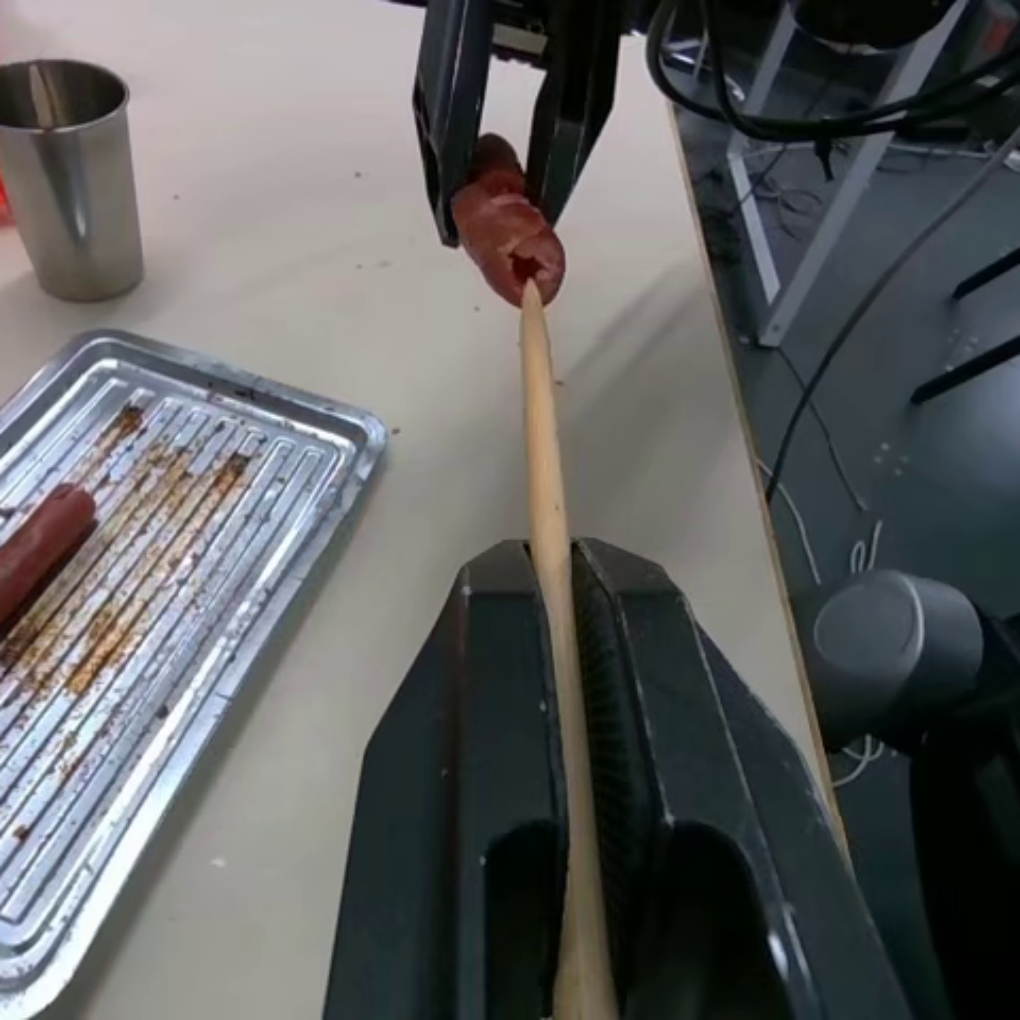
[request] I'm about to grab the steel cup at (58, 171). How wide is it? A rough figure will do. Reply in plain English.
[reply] Somewhere near 54 millimetres.
